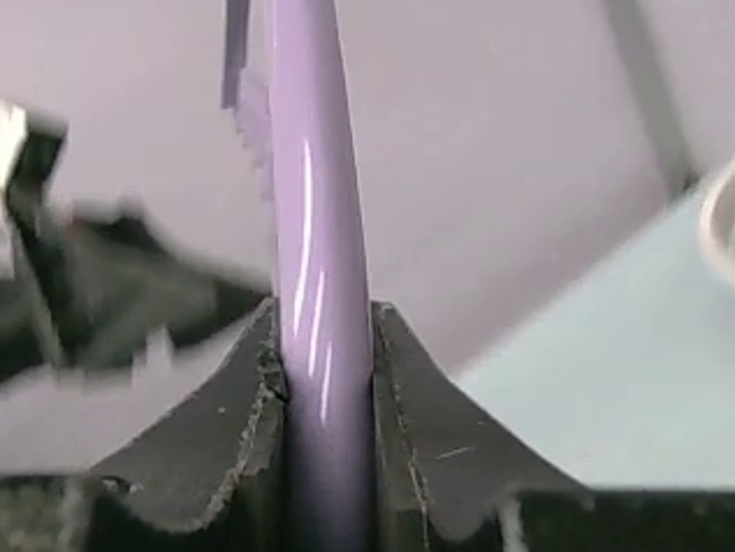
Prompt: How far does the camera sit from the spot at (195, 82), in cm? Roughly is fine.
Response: 86 cm

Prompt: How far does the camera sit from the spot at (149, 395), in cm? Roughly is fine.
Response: 92 cm

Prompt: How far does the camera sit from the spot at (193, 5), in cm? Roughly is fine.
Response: 84 cm

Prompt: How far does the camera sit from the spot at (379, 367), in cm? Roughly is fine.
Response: 12 cm

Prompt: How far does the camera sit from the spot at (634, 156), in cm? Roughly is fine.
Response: 113 cm

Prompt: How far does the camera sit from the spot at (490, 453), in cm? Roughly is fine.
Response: 9 cm

